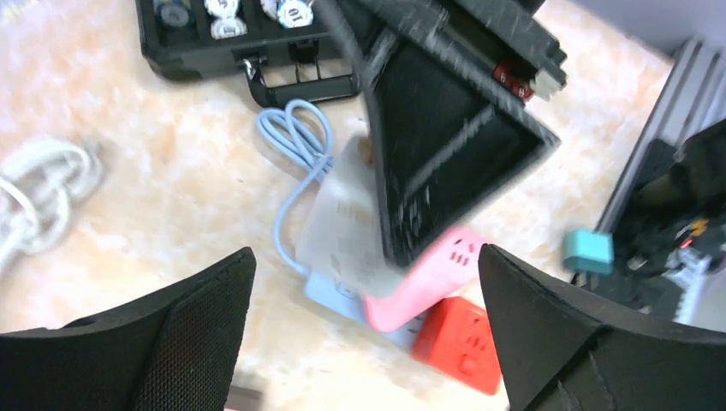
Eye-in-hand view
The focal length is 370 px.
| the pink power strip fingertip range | 20.0 cm. |
